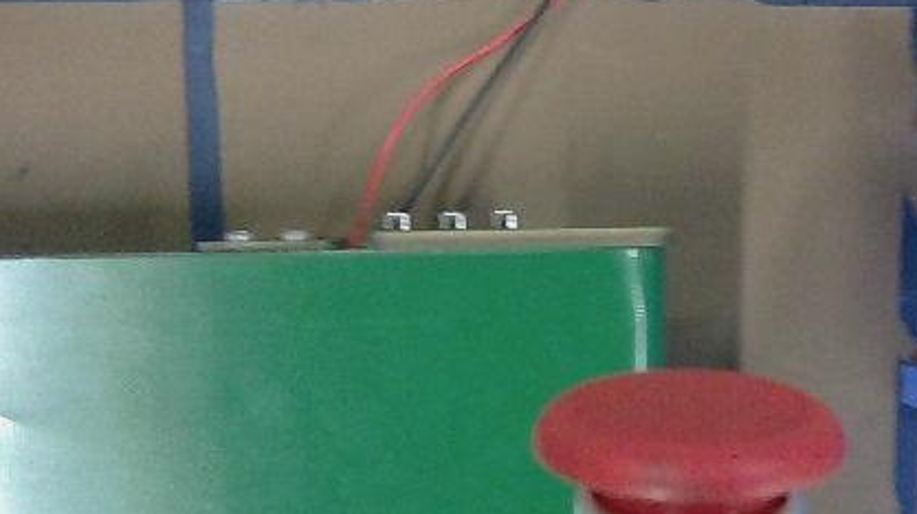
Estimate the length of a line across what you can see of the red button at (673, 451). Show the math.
Real size ≈ 4.1 cm
Edge pixels: (537, 451), (843, 451)
Size in the image = 843 - 537 = 306 px
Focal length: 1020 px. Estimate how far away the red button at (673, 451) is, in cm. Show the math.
Distance from the camera = focal length · real size / size in the image = 1020 · 4.1 / 306 = 13.7 cm
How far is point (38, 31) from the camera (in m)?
0.319
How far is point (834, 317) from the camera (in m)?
0.360
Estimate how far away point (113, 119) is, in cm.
32.5
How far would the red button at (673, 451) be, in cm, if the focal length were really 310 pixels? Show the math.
Distance from the camera = focal length · real size / size in the image = 310 · 4.1 / 306 = 4.2 cm
